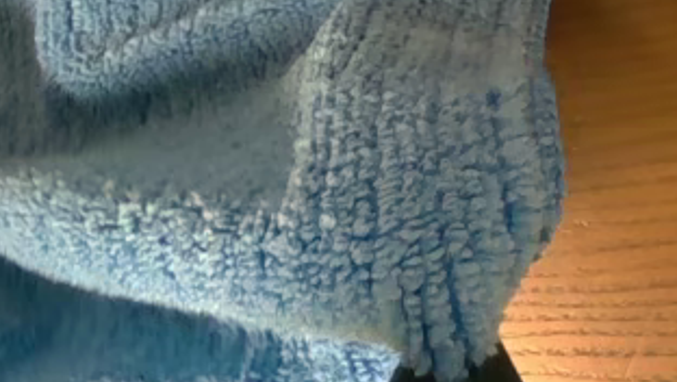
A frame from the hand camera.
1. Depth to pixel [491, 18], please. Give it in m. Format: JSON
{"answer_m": 0.139}
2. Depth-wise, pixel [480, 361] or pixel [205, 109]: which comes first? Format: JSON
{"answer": "pixel [480, 361]"}
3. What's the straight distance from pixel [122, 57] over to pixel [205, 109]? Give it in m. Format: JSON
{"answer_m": 0.029}
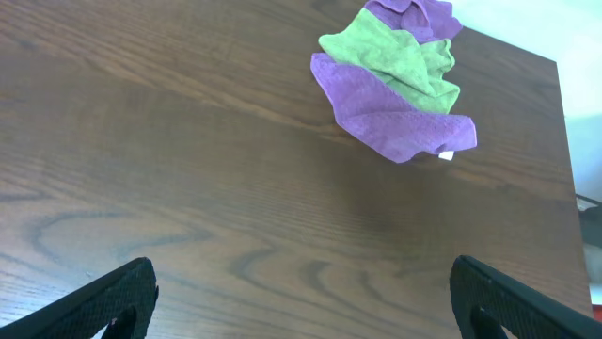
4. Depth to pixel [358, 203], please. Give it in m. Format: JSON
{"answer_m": 0.452}
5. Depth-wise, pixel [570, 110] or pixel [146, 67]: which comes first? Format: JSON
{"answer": "pixel [146, 67]"}
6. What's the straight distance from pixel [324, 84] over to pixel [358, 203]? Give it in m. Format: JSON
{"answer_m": 0.197}
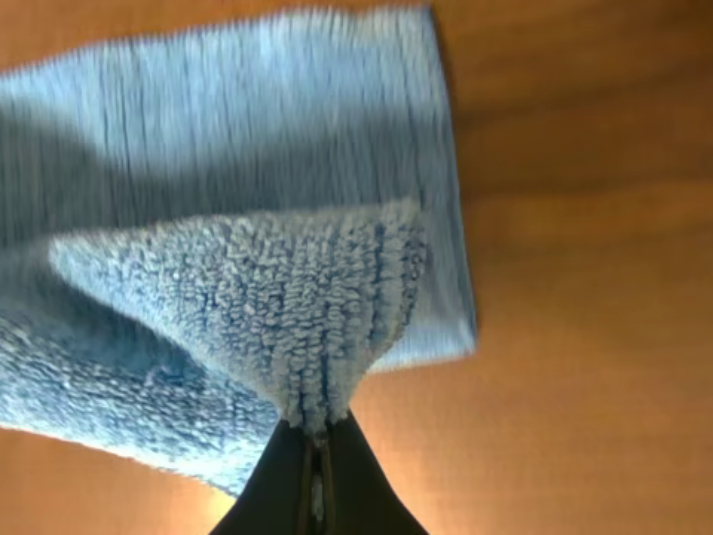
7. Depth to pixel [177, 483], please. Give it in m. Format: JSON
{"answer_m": 0.186}
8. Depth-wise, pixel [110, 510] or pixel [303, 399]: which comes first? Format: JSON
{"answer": "pixel [303, 399]"}
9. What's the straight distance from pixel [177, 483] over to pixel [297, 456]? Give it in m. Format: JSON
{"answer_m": 0.143}
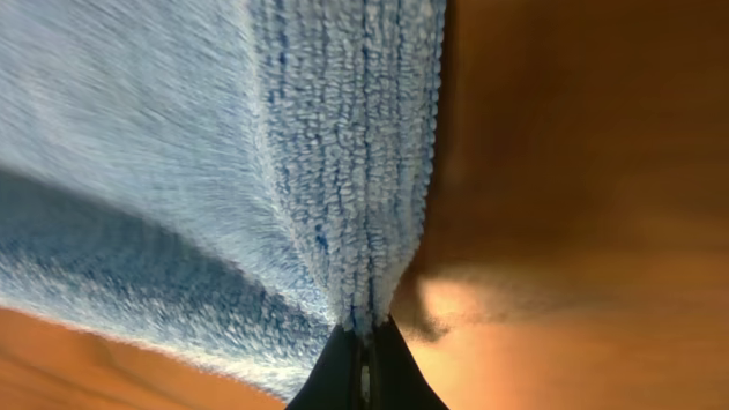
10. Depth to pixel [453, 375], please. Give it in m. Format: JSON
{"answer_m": 0.114}
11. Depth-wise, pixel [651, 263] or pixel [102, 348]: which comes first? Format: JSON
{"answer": "pixel [651, 263]"}
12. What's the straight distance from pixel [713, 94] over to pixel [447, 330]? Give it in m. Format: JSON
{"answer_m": 0.080}
